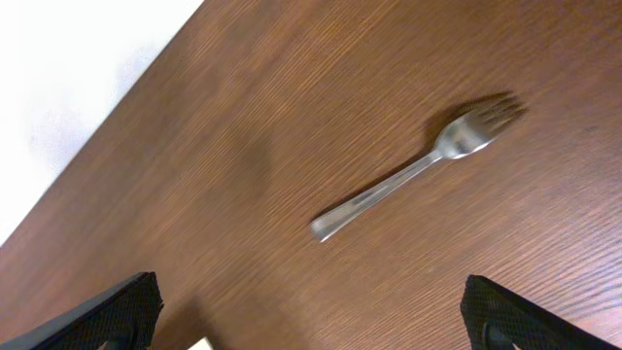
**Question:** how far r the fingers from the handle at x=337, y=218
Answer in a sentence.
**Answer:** The handle at x=337, y=218 is located 0.176 m from the end effector's fingertips.

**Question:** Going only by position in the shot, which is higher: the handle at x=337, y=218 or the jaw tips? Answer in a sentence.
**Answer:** The handle at x=337, y=218 is higher in the shot.

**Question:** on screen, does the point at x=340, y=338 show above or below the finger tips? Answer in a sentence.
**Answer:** The point at x=340, y=338 appears below the finger tips in the picture.

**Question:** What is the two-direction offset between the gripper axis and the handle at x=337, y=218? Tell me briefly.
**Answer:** You'd move 0.024 m to the right and 0.075 m down.

